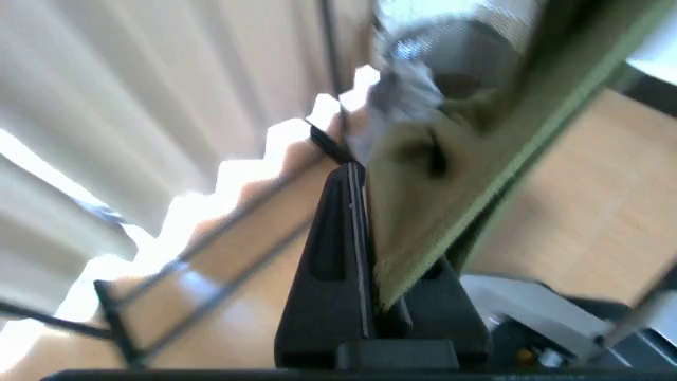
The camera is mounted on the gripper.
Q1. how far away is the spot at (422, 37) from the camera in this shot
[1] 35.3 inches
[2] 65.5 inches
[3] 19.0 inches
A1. [1]

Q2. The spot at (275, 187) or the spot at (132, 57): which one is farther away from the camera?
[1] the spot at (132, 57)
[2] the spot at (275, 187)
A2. [2]

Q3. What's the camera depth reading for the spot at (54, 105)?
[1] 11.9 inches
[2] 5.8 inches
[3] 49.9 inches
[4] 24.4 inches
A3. [4]

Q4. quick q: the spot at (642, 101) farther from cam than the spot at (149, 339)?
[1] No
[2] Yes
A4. [2]

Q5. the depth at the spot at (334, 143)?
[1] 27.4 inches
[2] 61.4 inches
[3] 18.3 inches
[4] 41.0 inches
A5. [4]

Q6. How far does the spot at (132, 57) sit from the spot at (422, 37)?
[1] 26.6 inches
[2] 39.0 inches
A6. [1]

